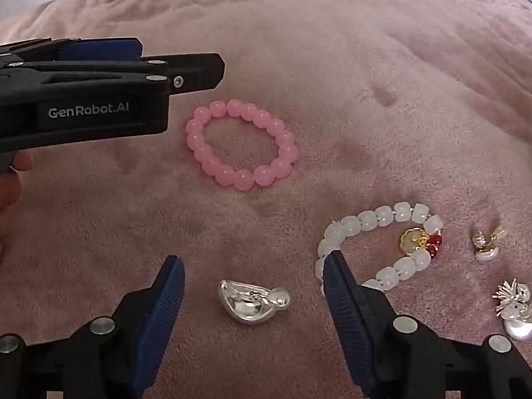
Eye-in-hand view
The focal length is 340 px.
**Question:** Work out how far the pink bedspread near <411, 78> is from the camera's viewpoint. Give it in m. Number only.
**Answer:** 0.260

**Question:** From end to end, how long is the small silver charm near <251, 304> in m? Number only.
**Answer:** 0.027

